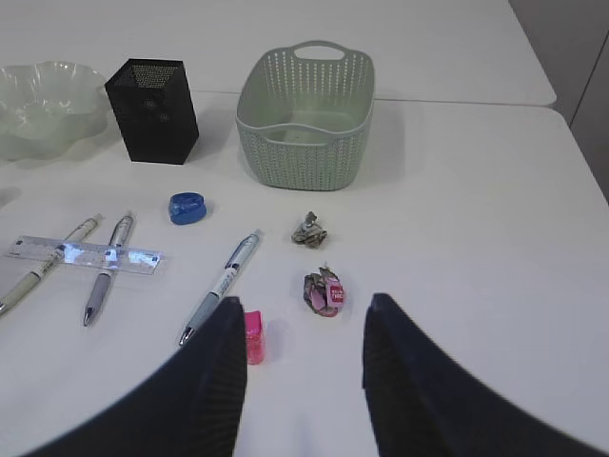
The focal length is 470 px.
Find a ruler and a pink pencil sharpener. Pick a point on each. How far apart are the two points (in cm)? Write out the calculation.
Ruler: pixel (83, 254), depth ≈ 48.5 cm
Pink pencil sharpener: pixel (254, 335), depth ≈ 37.5 cm
Gap in the image plane ≈ 19.6 cm
Depth gap = 48.5 - 37.5 = 11.0 cm
Distance = sqrt(gap in the image plane^2 + depth gap^2) = sqrt(19.6^2 + 11.0^2) = 22.5 cm
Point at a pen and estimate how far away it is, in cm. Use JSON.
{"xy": [244, 251], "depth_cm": 48.0}
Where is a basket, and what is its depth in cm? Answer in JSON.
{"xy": [305, 109], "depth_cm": 68.9}
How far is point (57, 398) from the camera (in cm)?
37.9
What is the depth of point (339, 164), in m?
0.52
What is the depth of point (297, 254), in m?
0.49
